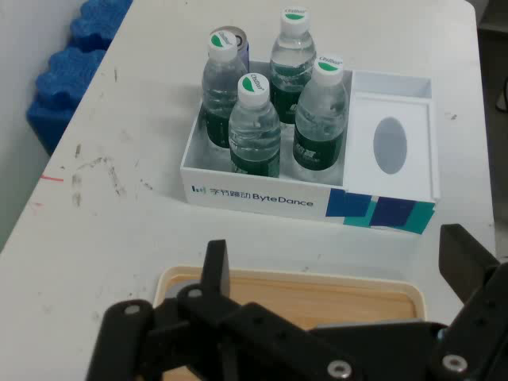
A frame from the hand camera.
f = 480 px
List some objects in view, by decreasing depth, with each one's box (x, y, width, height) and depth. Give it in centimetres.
- blue foam block: [71, 0, 62, 52], 90.9 cm
- blue foam block: [27, 100, 48, 55], 84.9 cm
- blue foam block: [36, 48, 69, 62], 82.8 cm
- metal beverage can: [210, 25, 39, 47], 59.1 cm
- clear plastic water bottle: [271, 6, 45, 119], 56.3 cm
- white storage box: [181, 71, 258, 162], 55.5 cm
- wooden tray: [154, 267, 271, 114], 54.2 cm
- clear plastic water bottle: [202, 30, 45, 118], 53.1 cm
- clear plastic water bottle: [293, 54, 55, 130], 51.9 cm
- clear plastic water bottle: [229, 73, 51, 104], 50.2 cm

